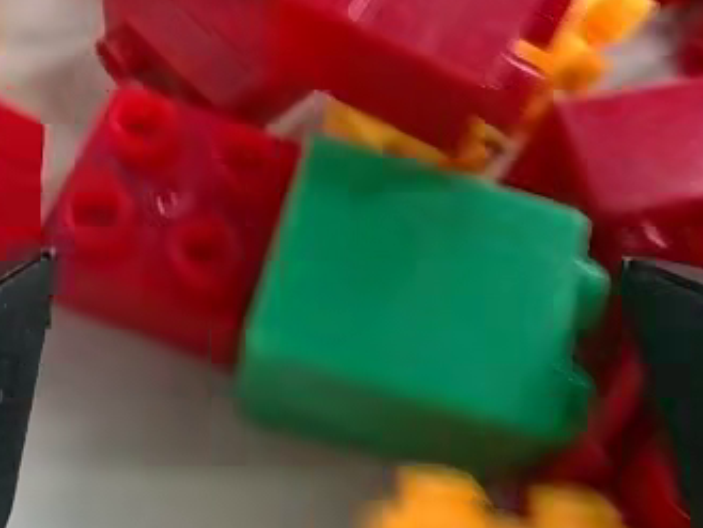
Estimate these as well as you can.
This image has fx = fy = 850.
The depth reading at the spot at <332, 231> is 11.0 centimeters.
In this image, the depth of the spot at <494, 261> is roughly 11.2 centimeters.
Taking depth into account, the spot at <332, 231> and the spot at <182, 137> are 3.0 centimeters apart.
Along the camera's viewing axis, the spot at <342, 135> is 12.4 centimeters out.
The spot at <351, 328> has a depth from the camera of 10.6 centimeters.
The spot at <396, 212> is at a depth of 11.3 centimeters.
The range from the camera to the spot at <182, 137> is 12.4 centimeters.
